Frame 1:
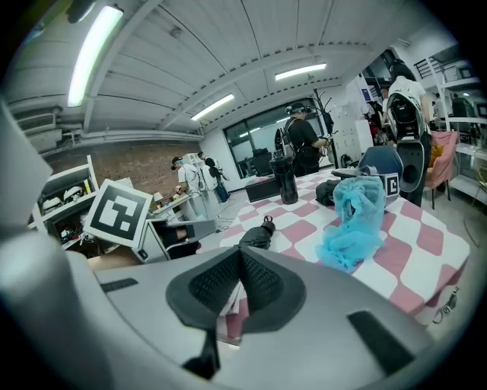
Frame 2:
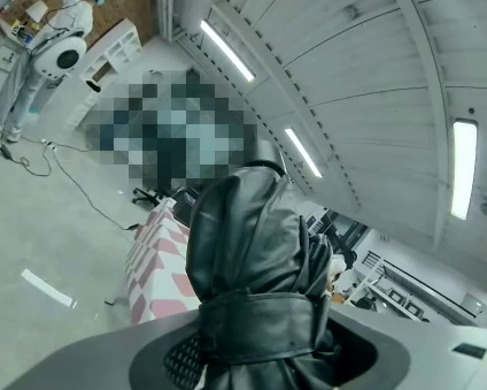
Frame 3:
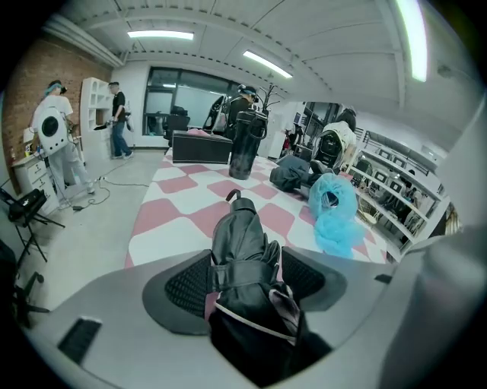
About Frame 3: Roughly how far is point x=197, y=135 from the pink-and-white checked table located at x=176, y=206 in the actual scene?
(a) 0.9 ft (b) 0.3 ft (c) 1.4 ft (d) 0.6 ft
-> a
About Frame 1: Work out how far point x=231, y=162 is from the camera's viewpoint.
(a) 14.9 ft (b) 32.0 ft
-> a
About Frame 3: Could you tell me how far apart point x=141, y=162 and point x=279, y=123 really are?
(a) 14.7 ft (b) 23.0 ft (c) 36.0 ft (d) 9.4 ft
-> a
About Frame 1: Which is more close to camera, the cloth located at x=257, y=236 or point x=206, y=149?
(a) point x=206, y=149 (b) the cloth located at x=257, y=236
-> b
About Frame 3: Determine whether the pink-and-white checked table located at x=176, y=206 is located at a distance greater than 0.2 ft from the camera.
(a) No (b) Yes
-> b
